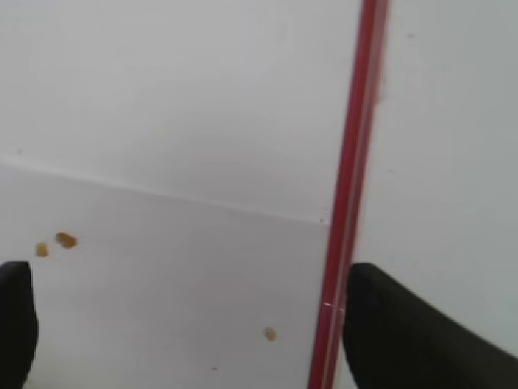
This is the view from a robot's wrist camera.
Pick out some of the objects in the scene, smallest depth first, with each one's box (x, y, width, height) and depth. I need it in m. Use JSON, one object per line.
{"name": "brown crumb", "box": [55, 232, 23, 17], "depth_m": 0.215}
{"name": "brown crumb", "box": [35, 242, 15, 16], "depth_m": 0.216}

